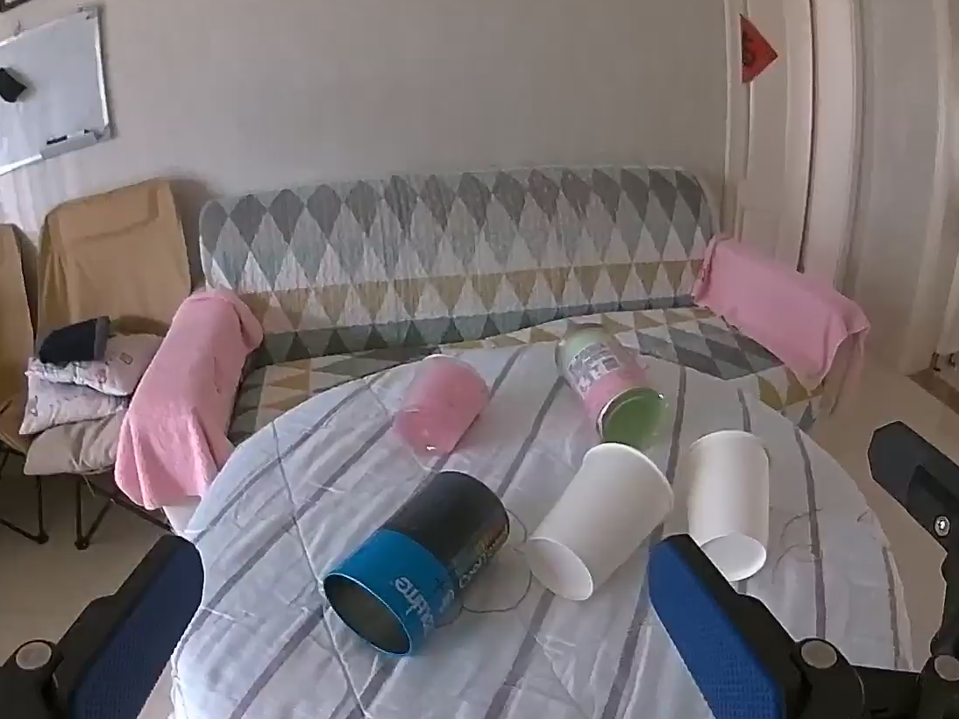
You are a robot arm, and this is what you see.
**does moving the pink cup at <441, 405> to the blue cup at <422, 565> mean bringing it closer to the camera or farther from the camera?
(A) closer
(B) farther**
A

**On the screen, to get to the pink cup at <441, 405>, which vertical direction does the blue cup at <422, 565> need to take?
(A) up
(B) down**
A

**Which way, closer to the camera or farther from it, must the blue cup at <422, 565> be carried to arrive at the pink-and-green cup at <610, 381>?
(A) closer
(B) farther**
B

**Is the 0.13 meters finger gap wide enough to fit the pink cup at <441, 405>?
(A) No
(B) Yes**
B

